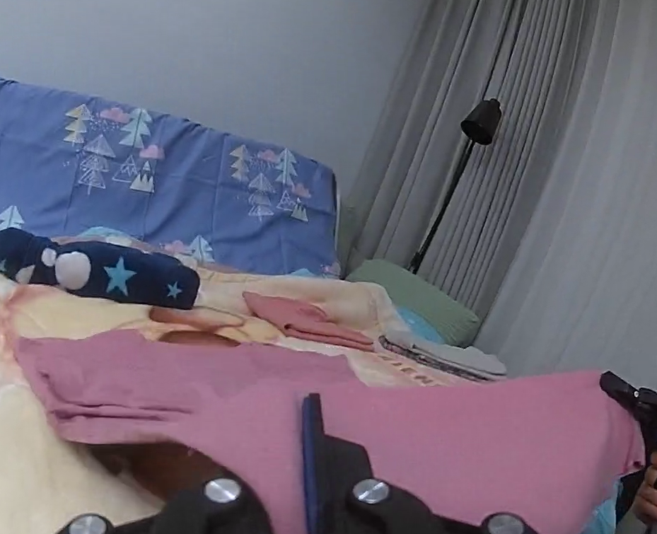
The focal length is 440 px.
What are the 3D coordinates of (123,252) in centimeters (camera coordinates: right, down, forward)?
(-33.1, -2.6, 64.5)

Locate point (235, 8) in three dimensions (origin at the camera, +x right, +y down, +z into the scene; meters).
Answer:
(-0.336, -1.007, 1.430)

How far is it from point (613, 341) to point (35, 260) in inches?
57.39

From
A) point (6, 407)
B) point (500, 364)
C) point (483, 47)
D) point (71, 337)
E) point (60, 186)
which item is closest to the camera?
point (6, 407)

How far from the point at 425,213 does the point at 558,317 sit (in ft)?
2.359

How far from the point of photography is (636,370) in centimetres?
103.1

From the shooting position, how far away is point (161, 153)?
50.90 inches

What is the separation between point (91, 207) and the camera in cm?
112.3

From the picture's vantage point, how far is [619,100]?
1178 mm

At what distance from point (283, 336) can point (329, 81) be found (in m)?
1.436

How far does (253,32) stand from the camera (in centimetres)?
151.4

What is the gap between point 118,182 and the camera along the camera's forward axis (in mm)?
1190

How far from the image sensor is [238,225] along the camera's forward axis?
57.15 inches

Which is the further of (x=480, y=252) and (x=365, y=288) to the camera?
(x=480, y=252)

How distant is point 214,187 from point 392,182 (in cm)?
84.6

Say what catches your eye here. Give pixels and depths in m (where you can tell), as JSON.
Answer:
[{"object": "folded salmon garment", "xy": [313, 322], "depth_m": 0.788}, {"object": "navy star-print rolled garment", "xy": [94, 269], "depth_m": 0.605}, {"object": "pink garment", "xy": [433, 431]}, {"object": "blue tree-print sheet", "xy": [122, 170], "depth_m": 1.201}, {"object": "floor lamp", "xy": [481, 122], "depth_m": 1.378}]

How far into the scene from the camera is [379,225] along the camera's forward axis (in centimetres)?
192.8

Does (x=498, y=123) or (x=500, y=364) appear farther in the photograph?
(x=498, y=123)
